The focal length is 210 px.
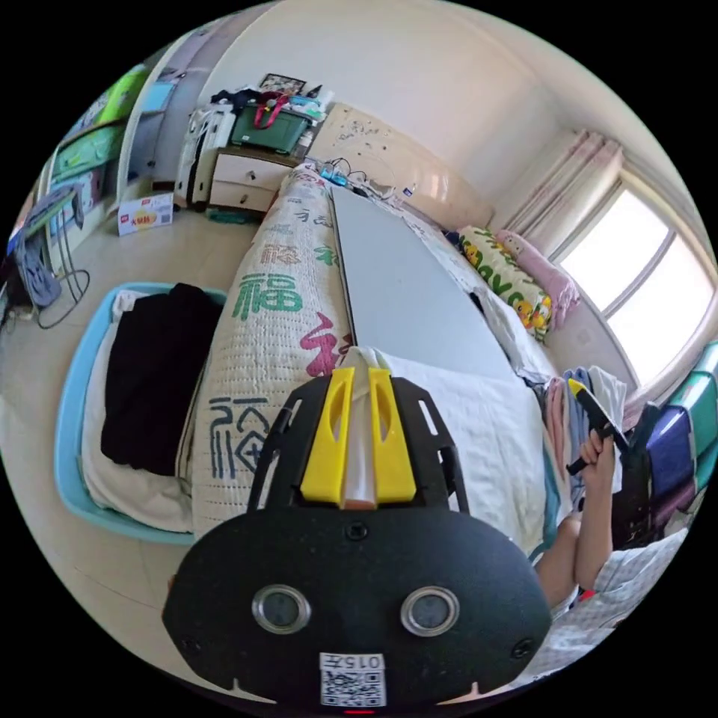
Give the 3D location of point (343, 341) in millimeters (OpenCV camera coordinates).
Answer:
(-21, -30, 252)

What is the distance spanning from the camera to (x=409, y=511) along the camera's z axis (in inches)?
1.95

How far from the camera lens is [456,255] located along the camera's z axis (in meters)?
1.18

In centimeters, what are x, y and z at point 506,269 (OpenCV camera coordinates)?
(96.0, -63.5, 109.7)

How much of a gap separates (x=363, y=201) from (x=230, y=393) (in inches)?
43.59

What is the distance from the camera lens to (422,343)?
0.31 m

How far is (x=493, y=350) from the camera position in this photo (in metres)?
0.47

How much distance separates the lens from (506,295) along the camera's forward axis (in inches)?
42.30

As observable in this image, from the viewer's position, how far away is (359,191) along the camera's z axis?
99.8 centimetres

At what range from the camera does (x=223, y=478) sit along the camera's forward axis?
12.6cm

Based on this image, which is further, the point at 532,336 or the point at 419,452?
the point at 532,336

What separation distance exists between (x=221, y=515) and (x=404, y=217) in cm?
152.9

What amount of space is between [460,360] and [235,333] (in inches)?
13.41

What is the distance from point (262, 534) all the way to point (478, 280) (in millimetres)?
1307

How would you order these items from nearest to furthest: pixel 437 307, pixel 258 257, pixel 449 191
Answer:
1. pixel 258 257
2. pixel 437 307
3. pixel 449 191

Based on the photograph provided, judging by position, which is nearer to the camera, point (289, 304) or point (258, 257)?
point (289, 304)

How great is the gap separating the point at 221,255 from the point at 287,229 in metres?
0.79

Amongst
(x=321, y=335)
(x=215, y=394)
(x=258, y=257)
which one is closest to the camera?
(x=215, y=394)

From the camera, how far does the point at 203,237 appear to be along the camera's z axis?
0.86m

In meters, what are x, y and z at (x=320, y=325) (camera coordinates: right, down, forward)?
(-0.049, -0.049, 0.250)

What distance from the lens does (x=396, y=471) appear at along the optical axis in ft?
0.22

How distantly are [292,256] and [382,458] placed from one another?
1.187 feet

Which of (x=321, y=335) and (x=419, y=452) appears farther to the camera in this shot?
(x=321, y=335)
